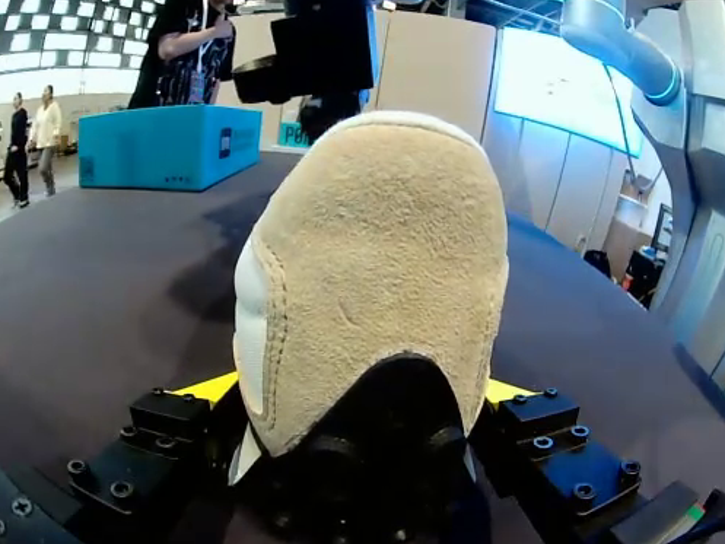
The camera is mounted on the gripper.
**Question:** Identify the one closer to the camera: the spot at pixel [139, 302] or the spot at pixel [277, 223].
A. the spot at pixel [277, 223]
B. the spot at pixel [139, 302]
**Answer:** A.

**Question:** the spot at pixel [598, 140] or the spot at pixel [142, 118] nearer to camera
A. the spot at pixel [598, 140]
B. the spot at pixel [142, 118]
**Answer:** B.

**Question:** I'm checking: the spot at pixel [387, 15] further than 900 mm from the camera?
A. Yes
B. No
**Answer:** A.

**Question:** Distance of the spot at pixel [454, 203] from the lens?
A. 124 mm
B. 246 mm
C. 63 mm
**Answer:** C.

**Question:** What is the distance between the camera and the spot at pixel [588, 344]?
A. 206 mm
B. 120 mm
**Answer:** A.

